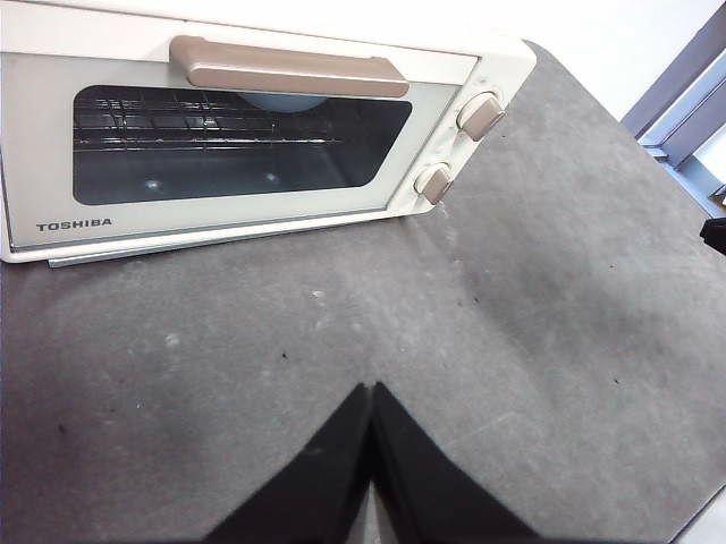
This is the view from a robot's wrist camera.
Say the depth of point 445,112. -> about 410 mm
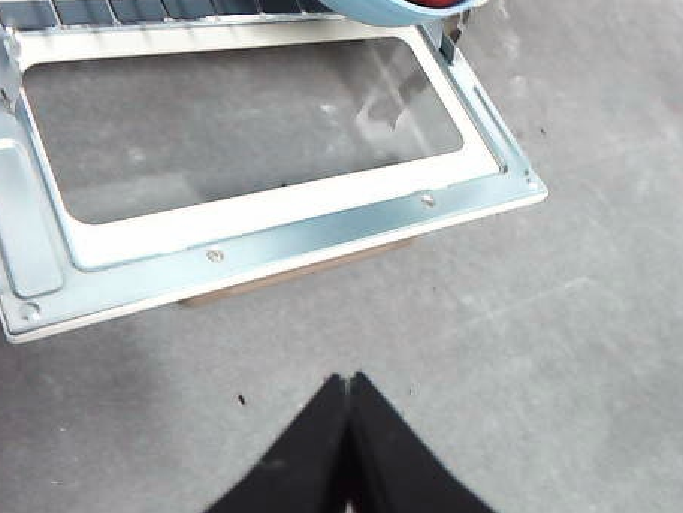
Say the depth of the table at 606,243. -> about 474 mm
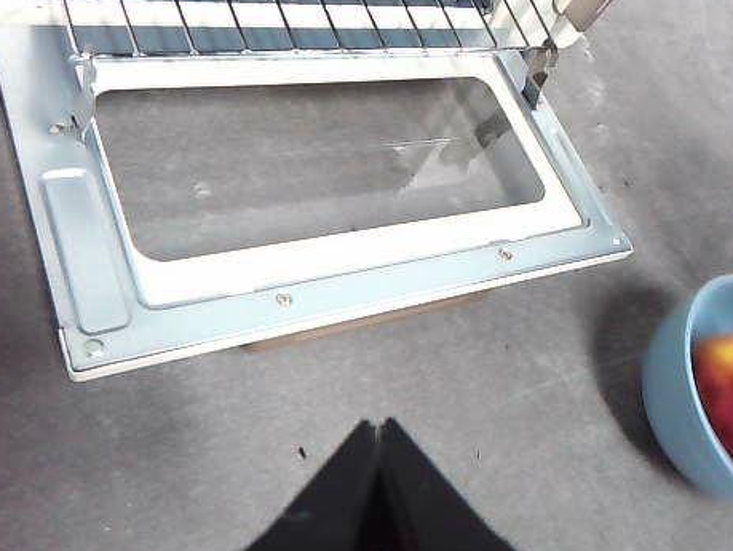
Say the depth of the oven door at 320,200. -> about 396 mm
